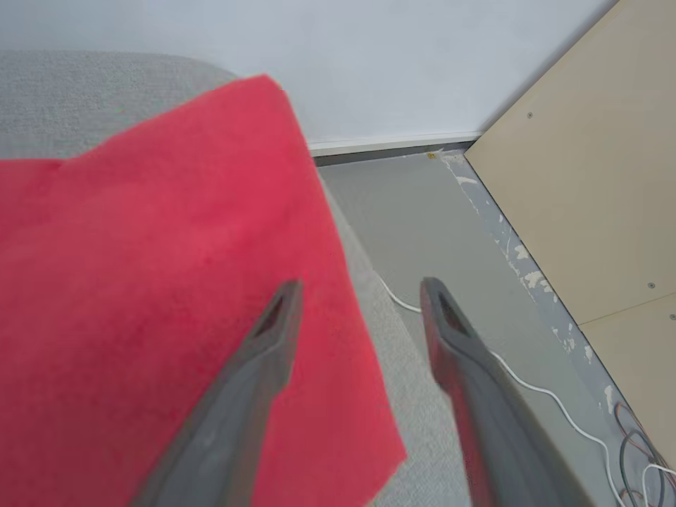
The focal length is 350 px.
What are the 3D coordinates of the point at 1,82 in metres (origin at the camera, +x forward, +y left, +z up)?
(0.204, 0.184, 0.093)

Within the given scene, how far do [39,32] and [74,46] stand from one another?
26 mm

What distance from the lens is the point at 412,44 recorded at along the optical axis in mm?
525

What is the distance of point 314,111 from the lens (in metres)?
0.551

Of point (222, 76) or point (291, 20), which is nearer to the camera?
point (222, 76)

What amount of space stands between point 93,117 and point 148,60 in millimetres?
79

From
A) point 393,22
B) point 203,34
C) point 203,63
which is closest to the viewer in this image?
point 203,63

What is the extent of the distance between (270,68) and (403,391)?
1.375 feet

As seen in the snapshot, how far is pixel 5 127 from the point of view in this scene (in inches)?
7.49

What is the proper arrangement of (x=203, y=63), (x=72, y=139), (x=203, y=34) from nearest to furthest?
(x=72, y=139)
(x=203, y=63)
(x=203, y=34)

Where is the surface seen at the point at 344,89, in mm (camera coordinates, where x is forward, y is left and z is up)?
(538, -11, 246)

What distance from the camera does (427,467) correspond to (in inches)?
7.49

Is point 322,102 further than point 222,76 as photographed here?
Yes

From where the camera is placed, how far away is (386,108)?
0.617 m

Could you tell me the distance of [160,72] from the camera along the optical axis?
0.265 meters

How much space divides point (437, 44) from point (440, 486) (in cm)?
59.1

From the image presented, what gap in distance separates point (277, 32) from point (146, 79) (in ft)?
0.729

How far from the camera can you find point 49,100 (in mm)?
211

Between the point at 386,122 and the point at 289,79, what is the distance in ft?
0.750

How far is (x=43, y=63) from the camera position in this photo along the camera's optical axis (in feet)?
0.739

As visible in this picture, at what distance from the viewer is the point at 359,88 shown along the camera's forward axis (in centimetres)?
55.1

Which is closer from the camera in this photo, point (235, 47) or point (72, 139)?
point (72, 139)

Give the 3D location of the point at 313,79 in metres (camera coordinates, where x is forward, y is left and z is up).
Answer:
(0.501, 0.032, 0.239)
